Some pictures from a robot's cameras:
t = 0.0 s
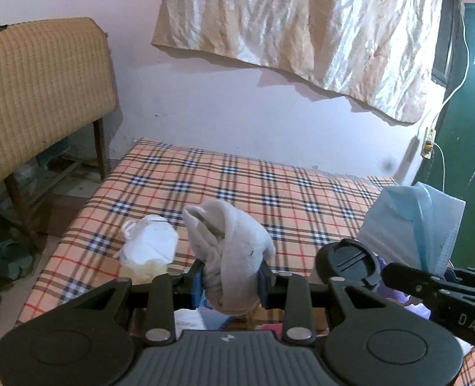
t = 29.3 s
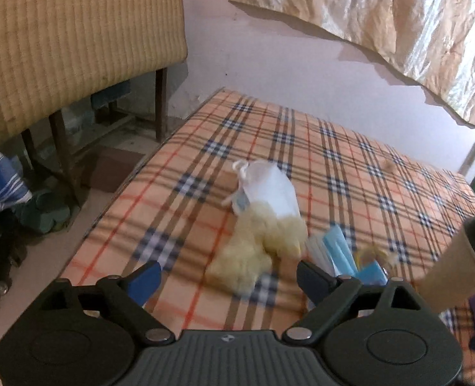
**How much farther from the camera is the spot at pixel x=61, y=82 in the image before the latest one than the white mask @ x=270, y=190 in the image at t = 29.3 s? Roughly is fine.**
320 mm

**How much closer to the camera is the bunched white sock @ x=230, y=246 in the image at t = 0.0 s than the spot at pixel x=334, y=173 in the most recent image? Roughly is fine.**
255 mm

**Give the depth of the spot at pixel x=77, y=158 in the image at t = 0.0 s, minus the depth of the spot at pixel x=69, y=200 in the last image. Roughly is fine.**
377 mm

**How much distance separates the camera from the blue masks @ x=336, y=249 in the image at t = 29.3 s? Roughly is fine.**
213 mm

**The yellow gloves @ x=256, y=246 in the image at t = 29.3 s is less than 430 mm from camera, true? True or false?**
True

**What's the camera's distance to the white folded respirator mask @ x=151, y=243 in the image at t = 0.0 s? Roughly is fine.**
318 mm

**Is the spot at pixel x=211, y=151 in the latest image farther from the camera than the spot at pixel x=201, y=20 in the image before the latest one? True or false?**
False

